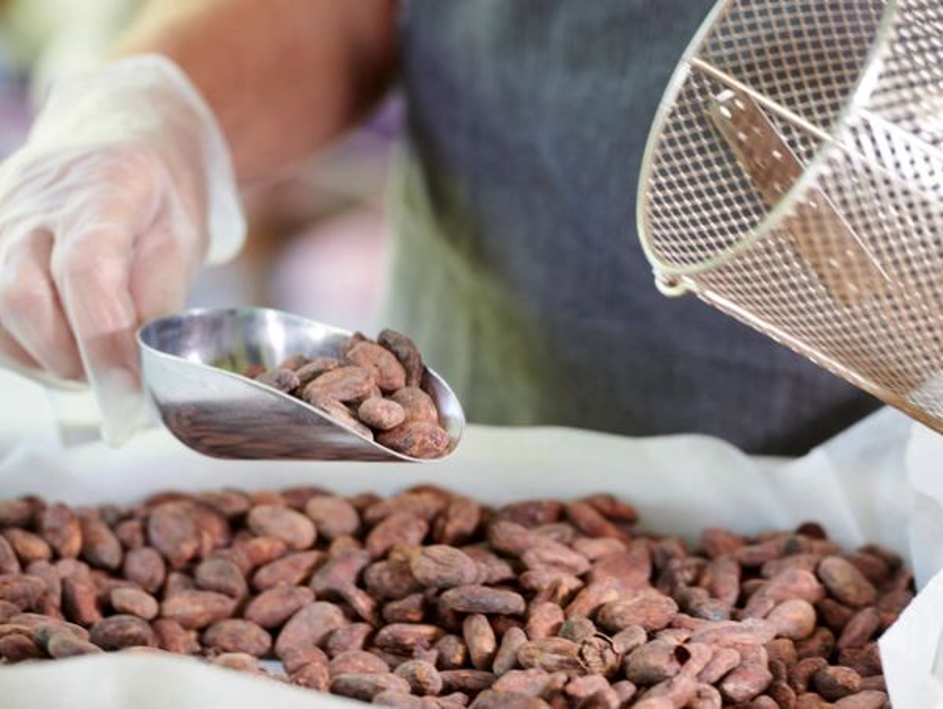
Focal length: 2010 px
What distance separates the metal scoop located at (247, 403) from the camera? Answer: 748 millimeters.
